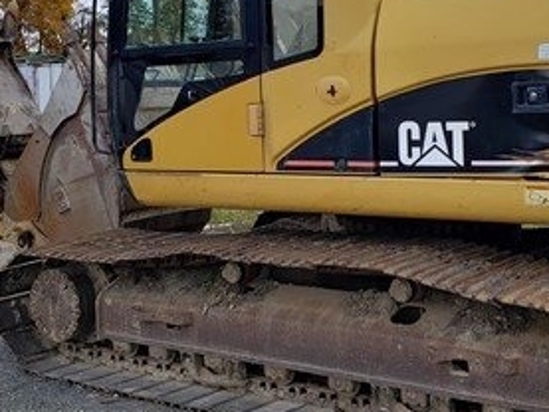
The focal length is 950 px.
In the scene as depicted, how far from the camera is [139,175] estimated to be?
5.70 metres

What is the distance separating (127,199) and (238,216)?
172 inches

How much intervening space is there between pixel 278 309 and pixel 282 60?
1.36m

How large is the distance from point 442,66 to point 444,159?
44 cm

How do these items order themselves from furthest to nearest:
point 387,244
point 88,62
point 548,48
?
point 88,62, point 387,244, point 548,48

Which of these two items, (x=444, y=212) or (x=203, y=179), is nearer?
(x=444, y=212)

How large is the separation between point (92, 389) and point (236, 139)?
1.83m

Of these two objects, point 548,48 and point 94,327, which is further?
point 94,327

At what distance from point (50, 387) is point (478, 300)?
290cm

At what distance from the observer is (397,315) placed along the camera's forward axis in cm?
491

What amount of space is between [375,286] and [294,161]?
0.81 m

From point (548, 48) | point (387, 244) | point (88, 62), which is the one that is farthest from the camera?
point (88, 62)

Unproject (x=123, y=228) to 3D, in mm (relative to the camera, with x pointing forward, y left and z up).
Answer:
(6237, 969, -144)

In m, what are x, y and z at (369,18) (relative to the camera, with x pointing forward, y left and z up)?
(4.70, -0.47, 0.93)

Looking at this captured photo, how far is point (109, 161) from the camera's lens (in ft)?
20.1

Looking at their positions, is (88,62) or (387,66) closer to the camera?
(387,66)

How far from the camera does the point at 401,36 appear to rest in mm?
4573

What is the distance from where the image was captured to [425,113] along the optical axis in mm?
4527

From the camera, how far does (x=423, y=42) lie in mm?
4488

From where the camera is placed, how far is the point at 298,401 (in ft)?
17.1

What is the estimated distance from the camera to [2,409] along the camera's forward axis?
5.61m

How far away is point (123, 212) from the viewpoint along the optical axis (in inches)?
246

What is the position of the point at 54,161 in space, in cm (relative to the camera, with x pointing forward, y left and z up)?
(649, 147, 30)
